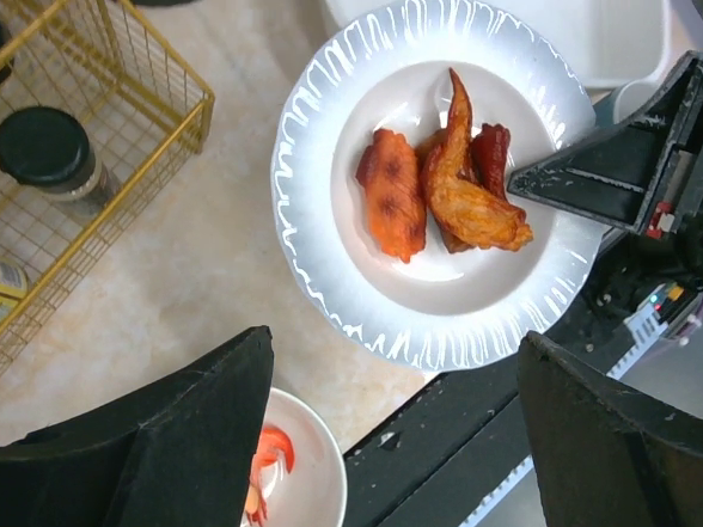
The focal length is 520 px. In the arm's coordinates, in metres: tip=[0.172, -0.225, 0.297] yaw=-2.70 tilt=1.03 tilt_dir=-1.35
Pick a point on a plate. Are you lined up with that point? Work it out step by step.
Plate: at (305, 492)
Where the gripper would land if lowered straight down: (265, 340)
Offset right in the picture ≈ 0.030 m
Offset up in the picture ≈ -0.115 m
Picture right, in the arm's axes = (cos(yaw), sin(yaw)) = (cos(-2.70), sin(-2.70)) = (-0.904, -0.427)
Picture up, in the arm's axes = (-sin(yaw), cos(yaw)) = (0.427, -0.904)
Move = offset right × picture right + offset up × picture up = 0.030 × (-0.904, -0.427) + (-0.115) × (0.427, -0.904) = (-0.076, 0.091) m
New position = tip + move = (0.172, -0.225) + (-0.076, 0.091) = (0.096, -0.134) m
Distance to move = √((-0.076)² + 0.091²) = 0.119 m
Lined up (within 0.02 m)? 0.119 ≥ 0.02, so no
